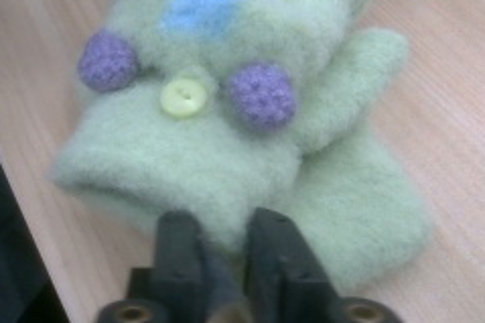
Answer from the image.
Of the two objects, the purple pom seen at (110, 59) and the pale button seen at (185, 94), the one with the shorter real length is the pale button.
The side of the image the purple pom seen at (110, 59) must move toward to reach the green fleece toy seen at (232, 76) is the right.
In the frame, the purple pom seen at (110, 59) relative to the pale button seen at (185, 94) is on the left.
